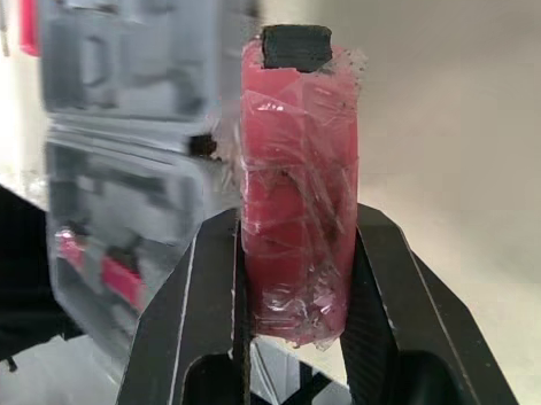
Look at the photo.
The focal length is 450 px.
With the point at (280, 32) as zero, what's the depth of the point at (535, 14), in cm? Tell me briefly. Measured from the camera, the point at (535, 14) sits behind the point at (280, 32) by 2.2 cm.
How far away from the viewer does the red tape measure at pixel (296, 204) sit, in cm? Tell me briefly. The distance from the camera to the red tape measure at pixel (296, 204) is 6.7 cm.
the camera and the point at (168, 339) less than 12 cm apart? Yep
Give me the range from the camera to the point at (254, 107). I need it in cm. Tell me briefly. Along the camera's viewing axis, the point at (254, 107) is 6.7 cm out.
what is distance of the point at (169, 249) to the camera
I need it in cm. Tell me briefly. The z-distance from the camera to the point at (169, 249) is 19.4 cm.
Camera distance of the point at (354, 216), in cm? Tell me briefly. The camera sees the point at (354, 216) at a depth of 7.0 cm.
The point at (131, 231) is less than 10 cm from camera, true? Nope
